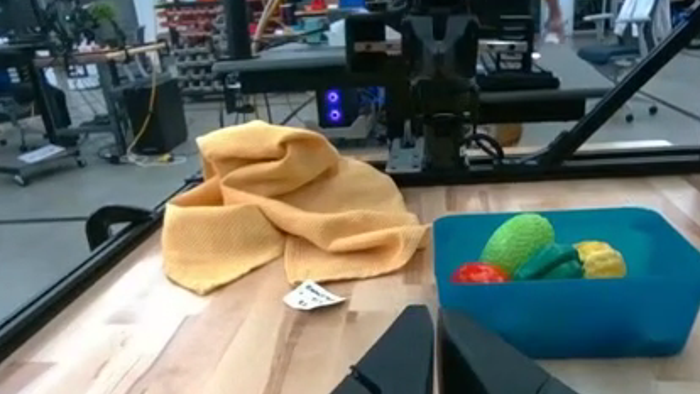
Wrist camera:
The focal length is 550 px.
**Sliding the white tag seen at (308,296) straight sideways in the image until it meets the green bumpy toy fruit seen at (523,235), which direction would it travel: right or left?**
Right.

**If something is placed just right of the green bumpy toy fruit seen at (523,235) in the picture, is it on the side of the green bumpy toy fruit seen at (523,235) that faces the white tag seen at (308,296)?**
No.

